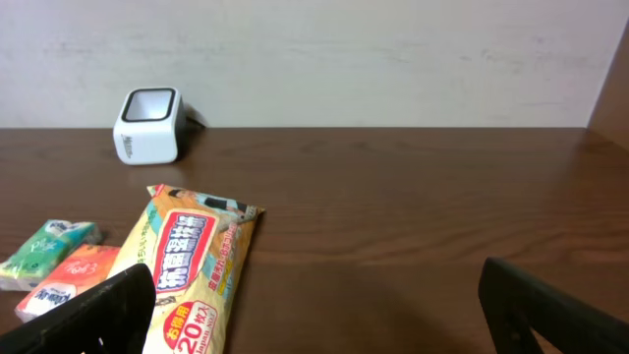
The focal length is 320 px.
Operator: To touch the white barcode scanner, would the camera have to travel farther than the teal packet at <62, 235> is from it?
Options: no | yes
Robot: yes
Operator: If the picture loses rows of pixels from its bottom, does the white barcode scanner outlast the teal packet at <62, 235>?
Options: yes | no
Robot: yes
Operator: Suppose a radar at the camera lens pinged once. Would the echo off the teal packet at <62, 235> arrive after the echo off the white barcode scanner?
Options: yes | no
Robot: no
